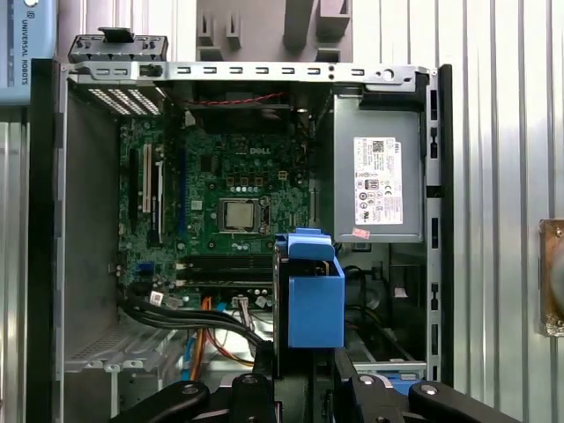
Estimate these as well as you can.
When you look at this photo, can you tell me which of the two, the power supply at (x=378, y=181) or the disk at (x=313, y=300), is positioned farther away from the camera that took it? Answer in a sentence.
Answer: The more distant is the power supply.
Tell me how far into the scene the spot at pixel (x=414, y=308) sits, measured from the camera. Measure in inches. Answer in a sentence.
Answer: The camera is 13.9 inches from the spot at pixel (x=414, y=308).
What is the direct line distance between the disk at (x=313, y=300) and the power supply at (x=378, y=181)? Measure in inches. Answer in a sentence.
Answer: I'd say 8.3 inches.
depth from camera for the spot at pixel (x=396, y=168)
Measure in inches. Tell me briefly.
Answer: 12.2 inches or so.
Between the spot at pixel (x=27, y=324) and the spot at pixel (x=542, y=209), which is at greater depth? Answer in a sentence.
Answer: The spot at pixel (x=542, y=209) sits farther back.
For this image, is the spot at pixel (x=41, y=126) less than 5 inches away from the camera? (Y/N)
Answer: N
